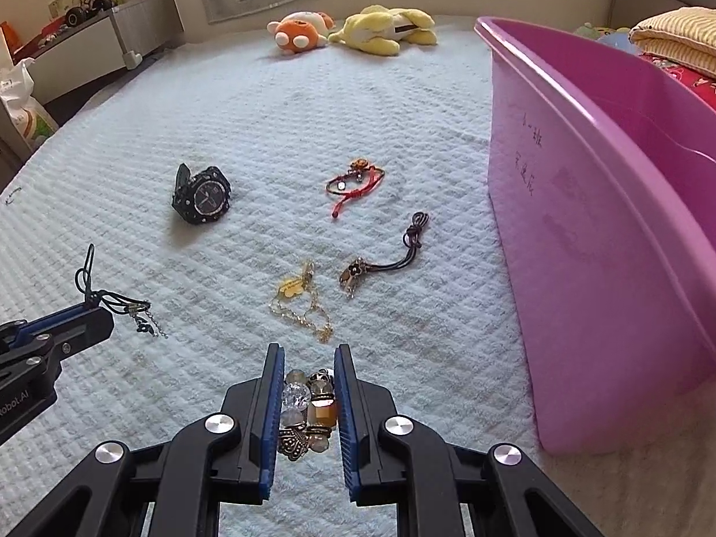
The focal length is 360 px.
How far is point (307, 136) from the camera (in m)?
0.470
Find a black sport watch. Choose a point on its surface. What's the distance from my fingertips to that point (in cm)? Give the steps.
Where the fingertips would meet: pixel (309, 373), depth ≈ 12.9 cm
Black sport watch: pixel (200, 198), depth ≈ 37.1 cm
Forward = object depth - fingertip depth = 37.1 - 12.9 = 24.2 cm
Right of the fingertips ≈ -11.7 cm
Down from the fingertips ≈ -12.1 cm
Straight-line distance = sqrt(forward^2 + right^2 + down^2) = sqrt(24.2^2 + (-11.7)^2 + (-12.1)^2) = 29.5 cm
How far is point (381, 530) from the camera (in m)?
0.173
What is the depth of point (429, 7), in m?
0.959
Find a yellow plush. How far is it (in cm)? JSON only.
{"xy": [373, 32], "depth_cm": 66.4}
